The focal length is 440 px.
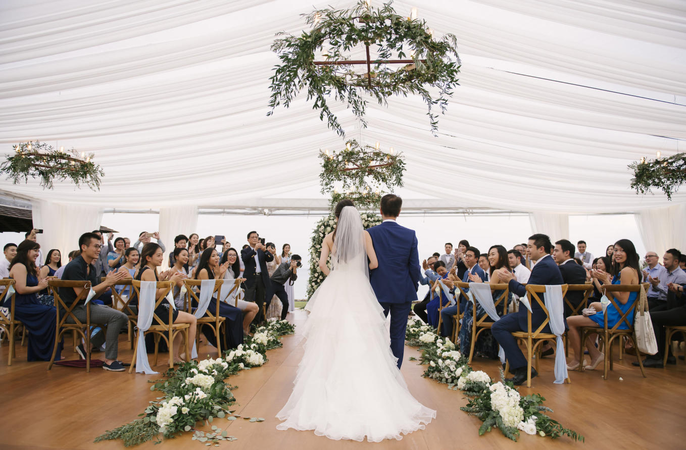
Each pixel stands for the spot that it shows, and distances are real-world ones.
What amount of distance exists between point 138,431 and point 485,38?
5.06 m

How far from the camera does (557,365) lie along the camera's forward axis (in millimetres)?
4293

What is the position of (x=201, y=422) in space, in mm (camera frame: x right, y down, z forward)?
(-974, 1363, 3062)

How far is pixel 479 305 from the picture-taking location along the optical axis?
5.29m

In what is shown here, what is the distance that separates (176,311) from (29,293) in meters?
1.77

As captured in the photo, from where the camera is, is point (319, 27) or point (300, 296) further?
point (300, 296)

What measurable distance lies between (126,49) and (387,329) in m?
4.24

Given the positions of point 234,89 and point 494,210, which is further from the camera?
point 494,210

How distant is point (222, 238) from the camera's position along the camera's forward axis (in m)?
9.59

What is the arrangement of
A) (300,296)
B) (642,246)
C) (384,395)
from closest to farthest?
(384,395) < (642,246) < (300,296)

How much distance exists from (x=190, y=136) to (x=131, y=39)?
8.69 feet

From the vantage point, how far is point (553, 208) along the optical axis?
1198cm

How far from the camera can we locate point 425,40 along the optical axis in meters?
3.50

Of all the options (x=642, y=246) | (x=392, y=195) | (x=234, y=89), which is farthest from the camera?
(x=642, y=246)

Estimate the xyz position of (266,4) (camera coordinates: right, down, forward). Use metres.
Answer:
(-0.88, -2.55, 5.13)

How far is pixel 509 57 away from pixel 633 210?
9.61m

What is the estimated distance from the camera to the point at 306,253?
9555 mm

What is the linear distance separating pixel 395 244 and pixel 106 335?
329 centimetres

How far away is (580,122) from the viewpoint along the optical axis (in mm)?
6508

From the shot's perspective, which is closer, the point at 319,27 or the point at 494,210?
the point at 319,27

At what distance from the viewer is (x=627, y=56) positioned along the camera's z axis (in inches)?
190

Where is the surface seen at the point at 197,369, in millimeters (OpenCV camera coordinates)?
(-1301, 1290, 3963)

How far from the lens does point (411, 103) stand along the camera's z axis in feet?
24.7
